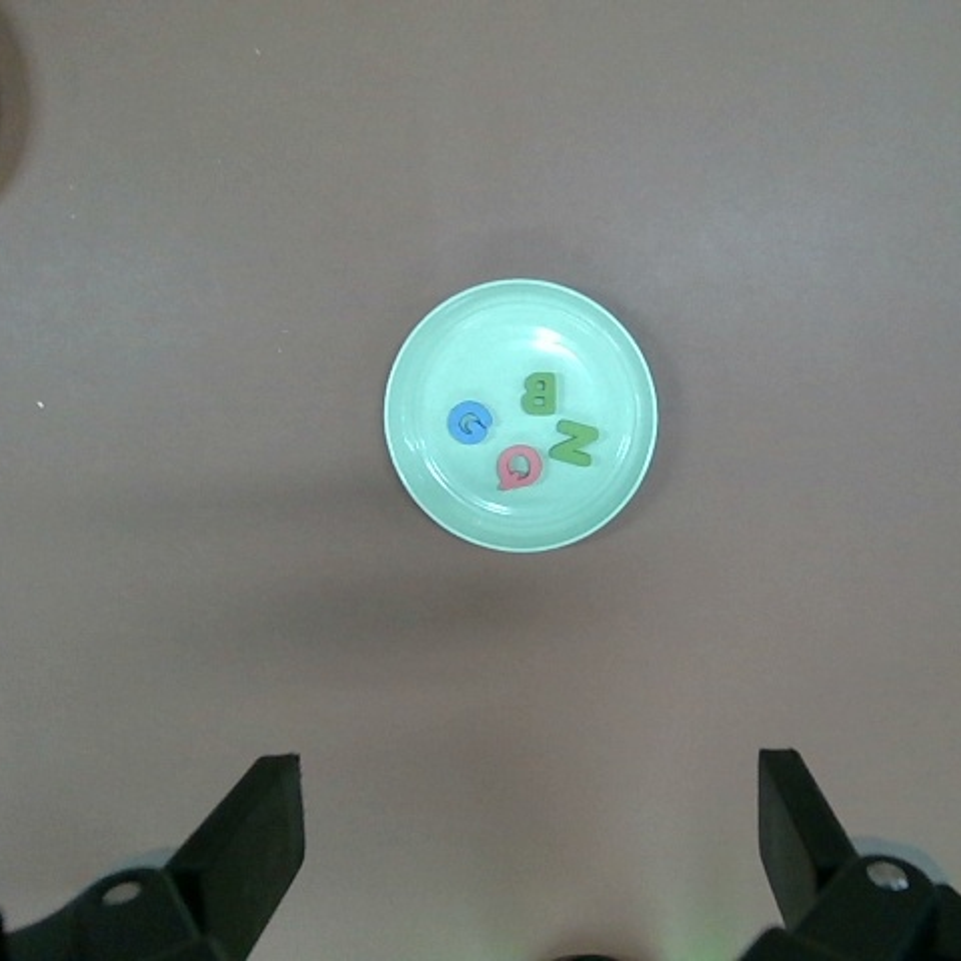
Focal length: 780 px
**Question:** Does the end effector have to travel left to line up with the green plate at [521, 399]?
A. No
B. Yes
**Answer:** B. Yes

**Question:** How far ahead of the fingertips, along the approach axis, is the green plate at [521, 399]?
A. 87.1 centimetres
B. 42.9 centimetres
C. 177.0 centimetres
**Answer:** B. 42.9 centimetres

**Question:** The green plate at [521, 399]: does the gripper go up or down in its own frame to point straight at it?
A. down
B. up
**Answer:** B. up

